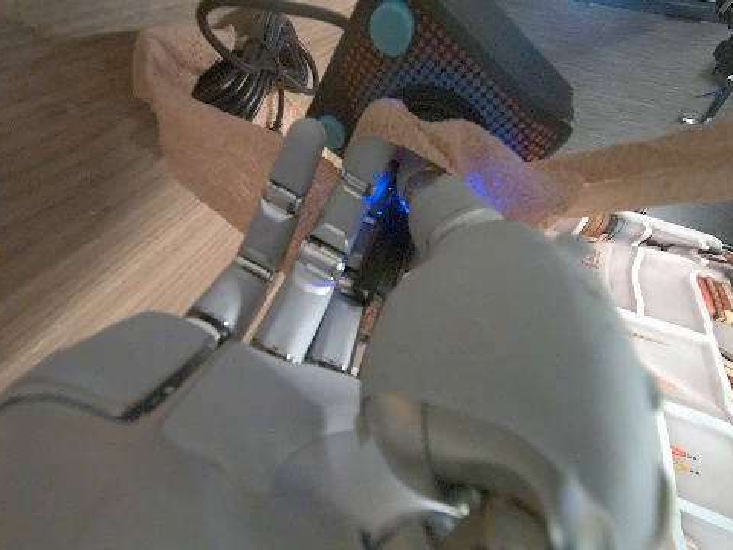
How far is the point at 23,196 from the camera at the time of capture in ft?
0.508

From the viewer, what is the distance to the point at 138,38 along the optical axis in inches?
7.07

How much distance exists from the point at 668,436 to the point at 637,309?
29.5 centimetres

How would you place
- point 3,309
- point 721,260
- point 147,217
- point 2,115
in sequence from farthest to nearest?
point 721,260, point 147,217, point 3,309, point 2,115

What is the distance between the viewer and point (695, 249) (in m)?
1.001

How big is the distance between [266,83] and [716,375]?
103.4 cm

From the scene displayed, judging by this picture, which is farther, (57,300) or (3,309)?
(57,300)

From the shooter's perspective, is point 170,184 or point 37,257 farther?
point 170,184

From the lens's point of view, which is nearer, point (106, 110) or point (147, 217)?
point (106, 110)

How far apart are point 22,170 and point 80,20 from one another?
6.9 cm

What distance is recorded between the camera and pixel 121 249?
0.683 feet

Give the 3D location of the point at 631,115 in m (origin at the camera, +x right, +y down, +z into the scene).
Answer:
(1.307, -0.726, 1.753)

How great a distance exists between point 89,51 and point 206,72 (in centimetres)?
6.6

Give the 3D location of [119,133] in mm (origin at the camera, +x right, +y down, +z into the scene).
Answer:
(-138, -73, 187)

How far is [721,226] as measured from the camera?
1.795m

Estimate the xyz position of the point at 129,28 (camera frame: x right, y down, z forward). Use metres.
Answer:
(-0.123, -0.118, 0.175)

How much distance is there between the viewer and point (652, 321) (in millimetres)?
840

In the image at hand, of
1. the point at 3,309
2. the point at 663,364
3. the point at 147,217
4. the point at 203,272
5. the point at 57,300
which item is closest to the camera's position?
the point at 3,309

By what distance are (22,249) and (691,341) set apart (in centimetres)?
113.6

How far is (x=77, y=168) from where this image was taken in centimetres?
17.2

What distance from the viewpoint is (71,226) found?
0.177 metres

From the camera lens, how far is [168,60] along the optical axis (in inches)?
7.53

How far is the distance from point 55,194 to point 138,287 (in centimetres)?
7.6
